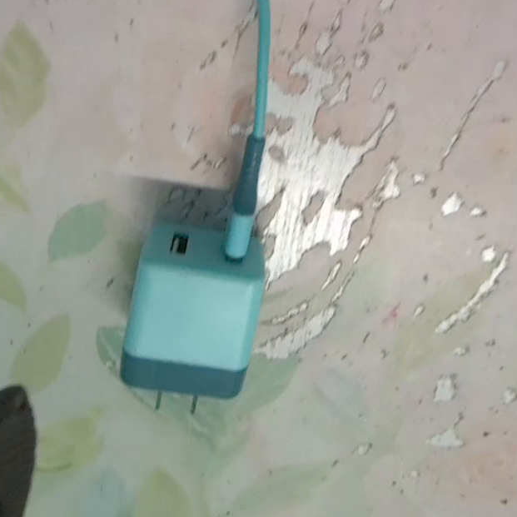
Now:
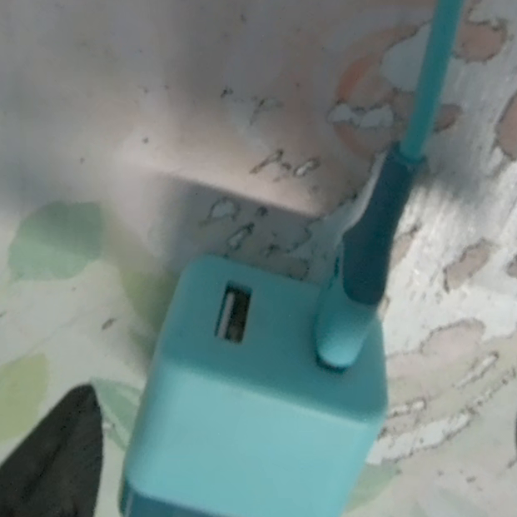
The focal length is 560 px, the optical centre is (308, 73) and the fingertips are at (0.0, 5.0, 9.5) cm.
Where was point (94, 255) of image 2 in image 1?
[102, 235]
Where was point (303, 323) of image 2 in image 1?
[218, 244]
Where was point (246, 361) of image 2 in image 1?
[187, 260]
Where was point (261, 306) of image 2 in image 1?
[195, 242]
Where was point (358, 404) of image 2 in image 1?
[249, 274]
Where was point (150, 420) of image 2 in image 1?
[142, 303]
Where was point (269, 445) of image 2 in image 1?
[207, 305]
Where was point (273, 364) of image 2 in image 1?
[202, 261]
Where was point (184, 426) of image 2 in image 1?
[157, 304]
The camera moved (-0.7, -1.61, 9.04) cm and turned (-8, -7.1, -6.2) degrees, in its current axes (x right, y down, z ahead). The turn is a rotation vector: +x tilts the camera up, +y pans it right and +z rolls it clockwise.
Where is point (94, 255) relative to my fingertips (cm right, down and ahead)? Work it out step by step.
In image 1: (102, 235)
Lens distortion: small
Without the rotation = (102, 235) rotated by (8, 7.1, 6.2) degrees = (171, 131)
Disparity in y = 131 - 255 = -124 px
Pixels from centre = 131 - 73 = 58 px
Depth = (focal length · move down - pixels from centre · move ahead) / disparity = (560 · (-1.61) - 58 · 9.04) / (-124) = (-901.6 - 524.32) / (-124) = -1425.92 / (-124) = 11.5 cm
Right of the camera ≈ -4.4 cm
Down from the camera ≈ 3.5 cm
Offset = (right, down, depth) - fingertips = (-4.4, 3.5, 11.5) - (0.0, 5.0, 9.5) = (-4.4, -1.5, 2.0) cm
Between the fingers? no
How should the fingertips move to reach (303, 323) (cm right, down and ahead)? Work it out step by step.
In image 1: (218, 244)
Lens distortion: small
Without the rotation = (218, 244) rotated by (8, 7.1, 6.2) degrees = (277, 153)
Disparity in y = 153 - 323 = -170 px
Pixels from centre = 153 - 73 = 80 px
Depth = (focal length · move down - pixels from centre · move ahead) / disparity = (560 · (-1.61) - 80 · 9.04) / (-170) = (-901.6 - 723.2) / (-170) = -1624.8 / (-170) = 9.6 cm
Right of the camera ≈ -0.1 cm
Down from the camera ≈ 4.0 cm
Offset = (right, down, depth) - fingertips = (-0.1, 4.0, 9.6) - (0.0, 5.0, 9.5) = (-0.1, -1.0, 0.1) cm
Between the fingers? yes
